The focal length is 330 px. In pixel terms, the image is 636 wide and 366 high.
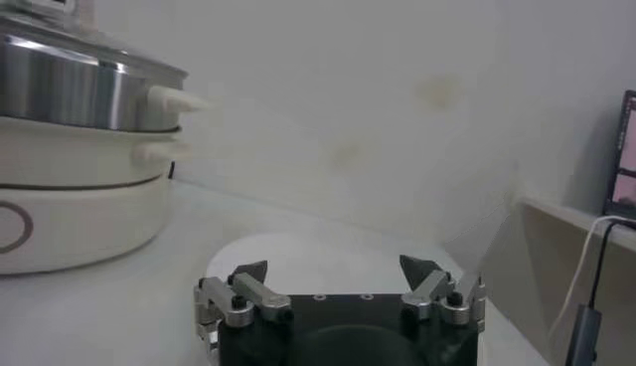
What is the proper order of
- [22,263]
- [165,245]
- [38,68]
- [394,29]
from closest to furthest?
[38,68]
[22,263]
[165,245]
[394,29]

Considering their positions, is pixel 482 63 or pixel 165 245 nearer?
pixel 165 245

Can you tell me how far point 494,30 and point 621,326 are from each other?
72.0 cm

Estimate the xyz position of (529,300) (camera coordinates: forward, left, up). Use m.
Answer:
(0.764, -0.491, -0.263)

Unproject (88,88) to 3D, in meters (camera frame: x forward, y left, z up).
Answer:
(0.287, 0.205, 0.089)

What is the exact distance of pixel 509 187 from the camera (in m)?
0.720

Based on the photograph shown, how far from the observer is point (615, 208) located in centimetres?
63.1

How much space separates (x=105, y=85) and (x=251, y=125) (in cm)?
40.2

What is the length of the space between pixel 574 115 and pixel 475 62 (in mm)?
248

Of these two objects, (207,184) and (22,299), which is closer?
(22,299)

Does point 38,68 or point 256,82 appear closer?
point 38,68

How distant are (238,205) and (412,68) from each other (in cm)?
45.3

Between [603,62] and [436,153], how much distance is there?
15.16 inches

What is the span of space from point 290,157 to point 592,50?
66.2 centimetres

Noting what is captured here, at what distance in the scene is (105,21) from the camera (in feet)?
2.180

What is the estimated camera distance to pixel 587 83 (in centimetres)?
67.9

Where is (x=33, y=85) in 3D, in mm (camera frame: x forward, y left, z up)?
(261, 231, 84)

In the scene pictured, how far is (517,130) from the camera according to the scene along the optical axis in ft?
2.288

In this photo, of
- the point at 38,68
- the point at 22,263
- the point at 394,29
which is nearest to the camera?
the point at 38,68

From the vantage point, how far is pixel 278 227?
1.974 feet

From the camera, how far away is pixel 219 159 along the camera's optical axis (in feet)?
2.318

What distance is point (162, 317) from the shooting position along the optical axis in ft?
0.992

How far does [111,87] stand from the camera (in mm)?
303
